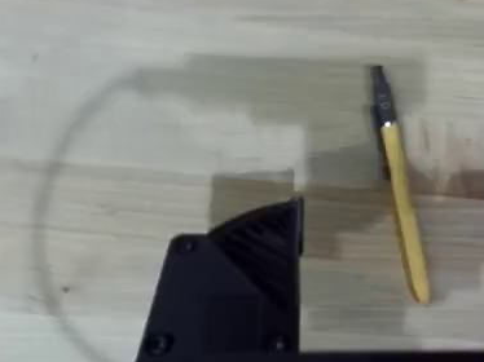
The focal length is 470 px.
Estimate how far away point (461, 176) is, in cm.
29.1
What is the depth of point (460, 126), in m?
0.288
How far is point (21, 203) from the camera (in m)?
0.273
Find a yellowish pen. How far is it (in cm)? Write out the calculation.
Position in the image: (403, 204)
Edges: (376, 66), (421, 302)
Apparent size = sqrt((421 - 376)^2 + (302 - 66)^2) = 240 px
Actual size ≈ 14.6 cm
Distance = focal length * actual size / apparent size = 470 * 14.6 / 240 = 28.6 cm
